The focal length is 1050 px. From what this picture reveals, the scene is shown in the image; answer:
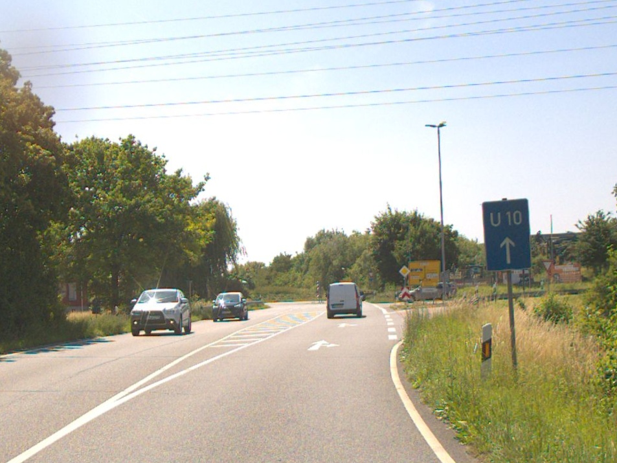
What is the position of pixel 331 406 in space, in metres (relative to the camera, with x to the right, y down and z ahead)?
(0.28, 2.10, 13.19)

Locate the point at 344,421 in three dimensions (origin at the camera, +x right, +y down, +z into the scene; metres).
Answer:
(0.41, 2.05, 11.85)

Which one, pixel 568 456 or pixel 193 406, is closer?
pixel 568 456

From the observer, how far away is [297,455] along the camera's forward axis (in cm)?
937

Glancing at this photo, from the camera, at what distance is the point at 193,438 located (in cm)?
1039

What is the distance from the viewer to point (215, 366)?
785 inches

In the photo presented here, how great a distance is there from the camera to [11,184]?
3055 centimetres

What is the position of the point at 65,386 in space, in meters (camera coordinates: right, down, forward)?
(-3.65, 2.21, 15.39)

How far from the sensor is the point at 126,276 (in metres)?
69.3

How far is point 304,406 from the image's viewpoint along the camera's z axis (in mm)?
13295

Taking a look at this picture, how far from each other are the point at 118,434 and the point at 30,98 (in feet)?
76.2

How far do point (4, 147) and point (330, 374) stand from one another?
14502 millimetres

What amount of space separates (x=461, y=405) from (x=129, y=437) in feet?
12.4

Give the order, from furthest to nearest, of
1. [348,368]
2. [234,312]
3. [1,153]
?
[234,312]
[1,153]
[348,368]

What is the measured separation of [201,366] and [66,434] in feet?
30.6

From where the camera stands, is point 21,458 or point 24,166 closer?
point 21,458

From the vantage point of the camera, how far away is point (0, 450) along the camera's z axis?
9.42 meters

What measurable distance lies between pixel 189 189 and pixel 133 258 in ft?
20.1

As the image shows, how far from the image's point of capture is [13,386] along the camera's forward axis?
15165mm

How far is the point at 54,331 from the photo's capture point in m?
30.2

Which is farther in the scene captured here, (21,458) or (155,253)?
(155,253)

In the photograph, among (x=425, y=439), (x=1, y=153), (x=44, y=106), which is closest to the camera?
(x=425, y=439)

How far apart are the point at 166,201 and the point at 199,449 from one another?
62172mm
